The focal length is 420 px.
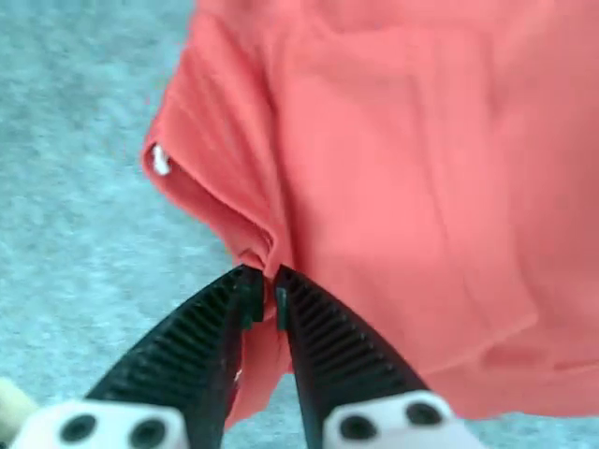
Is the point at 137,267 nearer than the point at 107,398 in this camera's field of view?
No

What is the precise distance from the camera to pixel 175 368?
88 mm

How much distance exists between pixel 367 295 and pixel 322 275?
1.8 centimetres

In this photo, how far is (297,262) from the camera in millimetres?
151

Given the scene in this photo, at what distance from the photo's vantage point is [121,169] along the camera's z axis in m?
0.15

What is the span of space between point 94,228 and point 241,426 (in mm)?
117

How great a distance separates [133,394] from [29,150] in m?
0.10

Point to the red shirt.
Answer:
(402,187)

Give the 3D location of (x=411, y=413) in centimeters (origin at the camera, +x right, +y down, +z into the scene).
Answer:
(2.1, 3.5, 7.7)

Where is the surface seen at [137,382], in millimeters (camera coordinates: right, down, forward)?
(-31, 32, 84)

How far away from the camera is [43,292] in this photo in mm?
172

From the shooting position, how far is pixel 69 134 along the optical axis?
0.465 feet

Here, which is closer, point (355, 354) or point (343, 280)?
point (355, 354)

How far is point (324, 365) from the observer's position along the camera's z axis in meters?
0.09

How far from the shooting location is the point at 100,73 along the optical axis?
0.434 ft

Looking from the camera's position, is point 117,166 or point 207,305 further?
point 117,166

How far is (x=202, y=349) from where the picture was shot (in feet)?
0.31

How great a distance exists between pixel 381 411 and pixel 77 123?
4.96 inches
